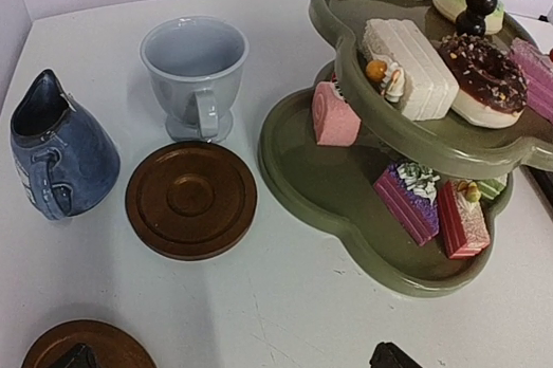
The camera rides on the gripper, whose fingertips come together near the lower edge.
Is my end effector aligned on the olive-green three-tier stand at [321, 184] inside 36 millimetres? Write 1 for yes and 0 for no. 0
Is my end effector aligned on the dark-blue cup at [68, 161] inside 50 millimetres? Write 1 for yes and 0 for no. 0
Is my end effector aligned on the brown saucer at [191, 191] inside 30 millimetres? Write 1 for yes and 0 for no. 0
Straight-line distance, gripper fingertips to the pink roll cake at [545, 81]? No need to be exact. The straight-line distance between the gripper tips and the pink roll cake at [545, 81] is 258 millimetres.
Forward distance along the tool axis, fingertips to the brown saucer at [191, 191]? No need to be exact. The remaining forward travel before the fingers are even with the brown saucer at [191, 191] is 206 millimetres.
